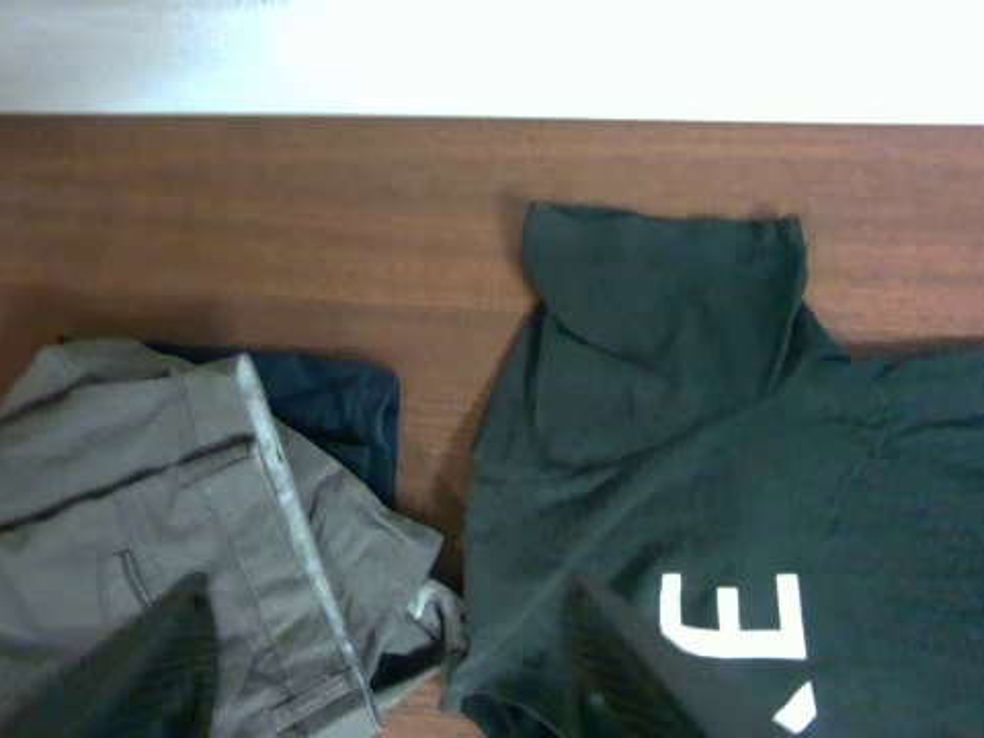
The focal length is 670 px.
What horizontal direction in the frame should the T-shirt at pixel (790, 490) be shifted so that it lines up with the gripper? left
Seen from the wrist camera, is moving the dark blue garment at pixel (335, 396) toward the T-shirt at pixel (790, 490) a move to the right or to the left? right
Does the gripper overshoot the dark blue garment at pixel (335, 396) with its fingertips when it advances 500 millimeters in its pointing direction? Yes
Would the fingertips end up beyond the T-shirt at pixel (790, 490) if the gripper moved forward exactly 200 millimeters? No
